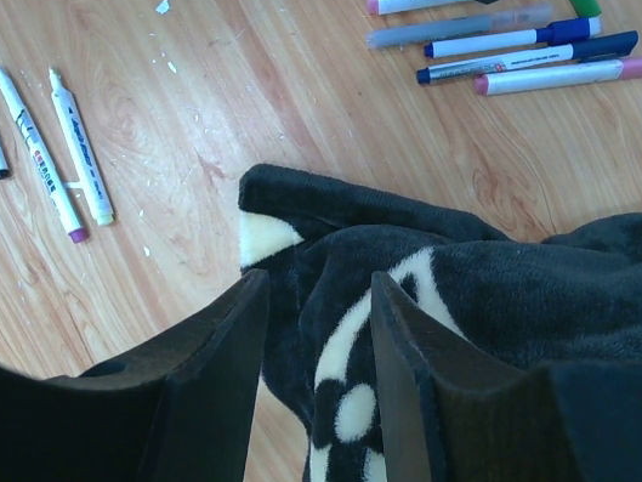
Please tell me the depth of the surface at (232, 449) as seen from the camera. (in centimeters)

10.3 centimeters

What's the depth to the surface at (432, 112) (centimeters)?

30.7 centimeters

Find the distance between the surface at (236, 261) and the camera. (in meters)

0.322 meters

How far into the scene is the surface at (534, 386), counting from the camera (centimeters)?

3.6 centimeters

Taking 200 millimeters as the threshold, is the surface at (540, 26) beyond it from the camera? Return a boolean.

true

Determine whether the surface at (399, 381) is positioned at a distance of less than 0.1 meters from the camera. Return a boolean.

true

